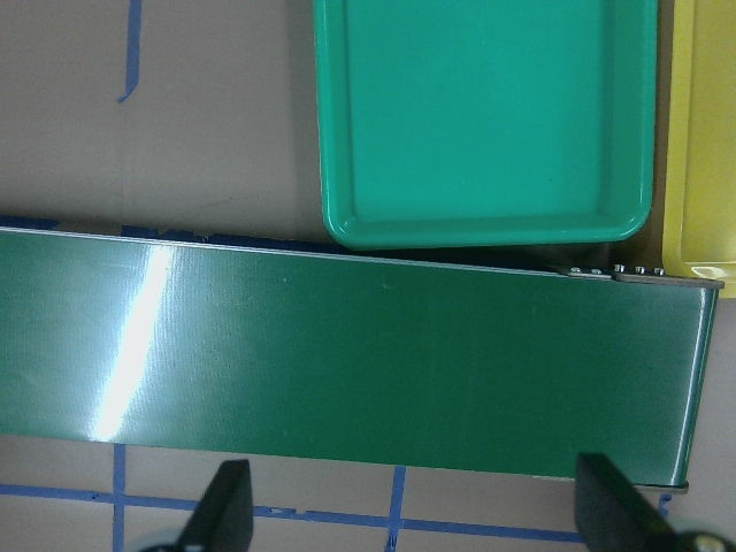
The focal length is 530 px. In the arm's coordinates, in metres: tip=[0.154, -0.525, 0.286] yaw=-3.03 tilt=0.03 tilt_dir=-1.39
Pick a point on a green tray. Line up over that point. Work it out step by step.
Green tray: at (484, 121)
Going straight down, the gripper lands at: (388, 332)
Gap right in the image ~ 0.080 m
Gap up in the image ~ 0.157 m
Image right, in the arm's axes = (cos(yaw), sin(yaw)) = (cos(-3.03), sin(-3.03)) = (-0.994, -0.111)
Image up, in the arm's axes = (-sin(yaw), cos(yaw)) = (0.111, -0.994)
Move = gap right * image right + gap up * image up = 0.080 * (-0.994, -0.111) + 0.157 * (0.111, -0.994) = (-0.062, -0.165) m
Goal = tip + move = (0.154, -0.525) + (-0.062, -0.165) = (0.092, -0.690) m
Distance to move = sqrt((-0.062)**2 + (-0.165)**2) = 0.176 m
Lined up to begin with (within 0.02 m)? 0.176 >= 0.02, so no
